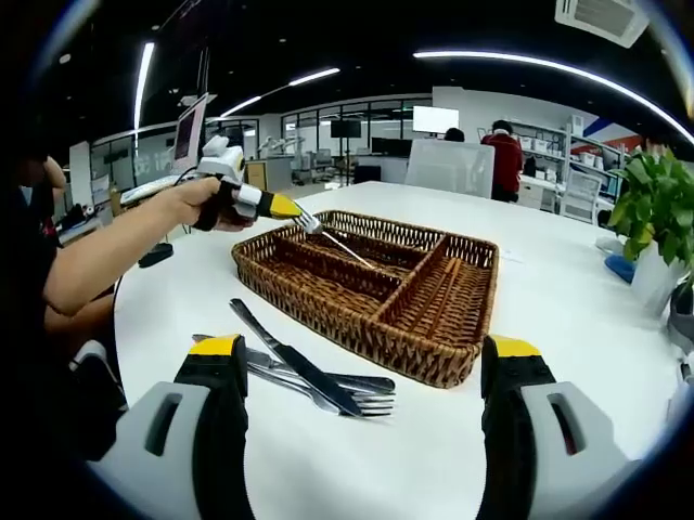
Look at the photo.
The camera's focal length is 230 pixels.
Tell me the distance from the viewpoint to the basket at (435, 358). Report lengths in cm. 15.7 cm
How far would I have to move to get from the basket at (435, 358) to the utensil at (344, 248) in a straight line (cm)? 26.9 cm
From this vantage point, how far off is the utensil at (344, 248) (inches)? 15.7 in
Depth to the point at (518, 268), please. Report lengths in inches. 13.7 in
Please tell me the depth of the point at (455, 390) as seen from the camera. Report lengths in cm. 15.9 cm
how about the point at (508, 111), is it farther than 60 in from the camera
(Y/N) Y
